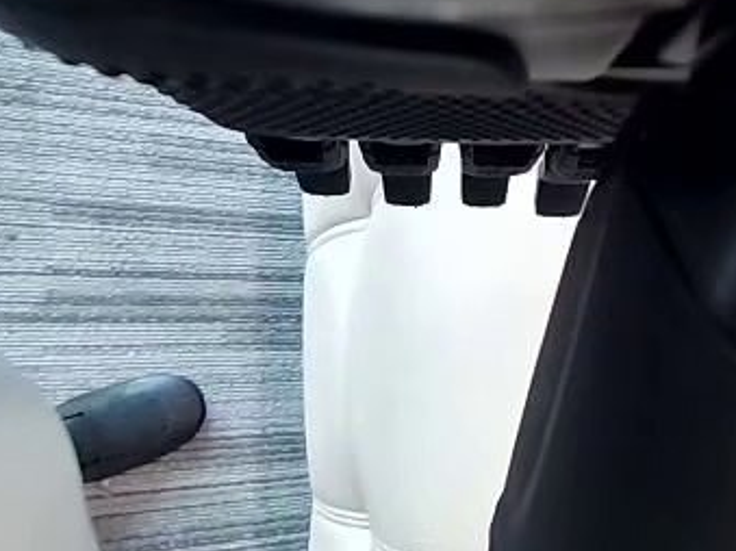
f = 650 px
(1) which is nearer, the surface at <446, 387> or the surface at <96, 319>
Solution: the surface at <446, 387>
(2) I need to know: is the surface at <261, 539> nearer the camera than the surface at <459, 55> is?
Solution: no
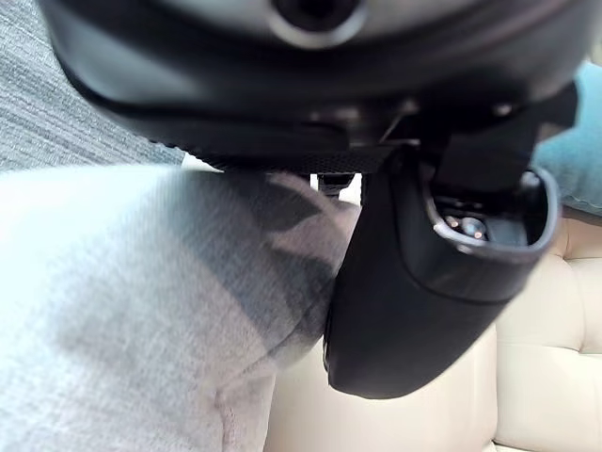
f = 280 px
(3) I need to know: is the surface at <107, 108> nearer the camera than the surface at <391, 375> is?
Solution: yes
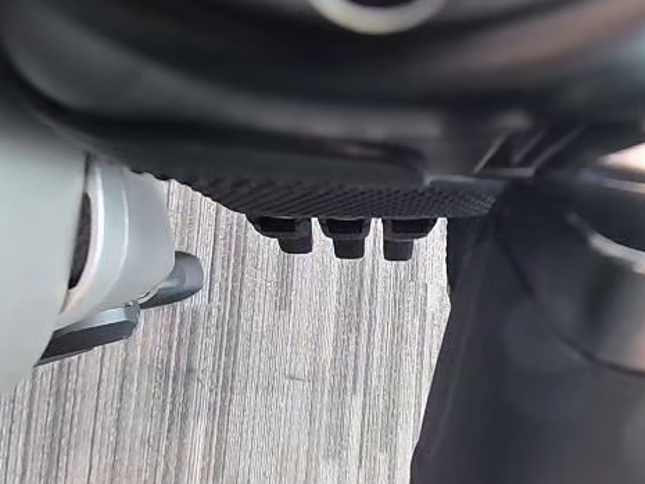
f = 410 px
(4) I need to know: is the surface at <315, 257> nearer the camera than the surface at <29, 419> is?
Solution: no
